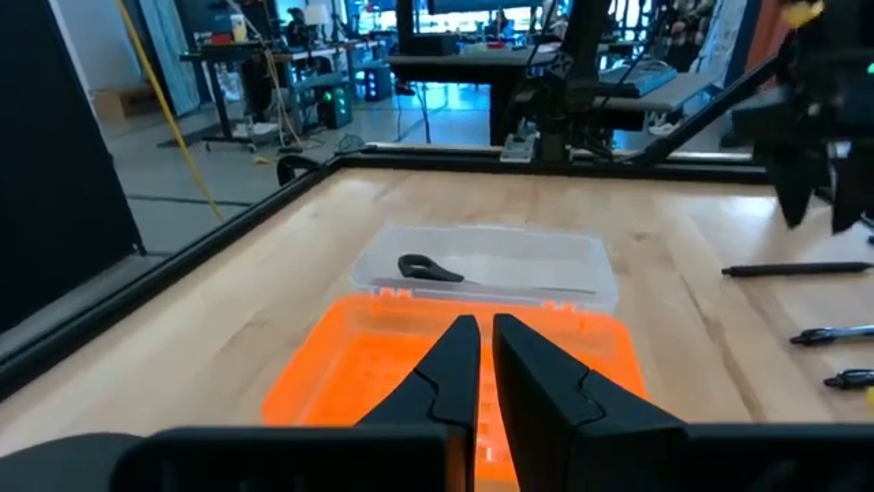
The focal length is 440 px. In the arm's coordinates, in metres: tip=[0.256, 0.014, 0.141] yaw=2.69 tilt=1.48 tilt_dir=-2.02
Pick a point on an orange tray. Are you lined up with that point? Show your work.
Orange tray: pixel (374, 358)
Where the gripper would land, going straight down: below the picture
Error right in the picture ≈ -0.060 m
Error up in the picture ≈ 0.168 m
Picture right, in the arm's axes = (cos(yaw), sin(yaw)) = (cos(2.69), sin(2.69)) = (-0.900, 0.436)
Picture up, in the arm's axes = (-sin(yaw), cos(yaw)) = (-0.436, -0.900)
Move = error right · picture right + error up · picture up = -0.060 · (-0.900, 0.436) + 0.168 · (-0.436, -0.900) = (-0.019, -0.177) m
Target = tip + move = (0.256, 0.014) + (-0.019, -0.177) = (0.237, -0.163) m
Length of the move = √((-0.019)² + (-0.177)²) = 0.178 m
Lined up (within 0.02 m)? 0.178 ≥ 0.02, so no
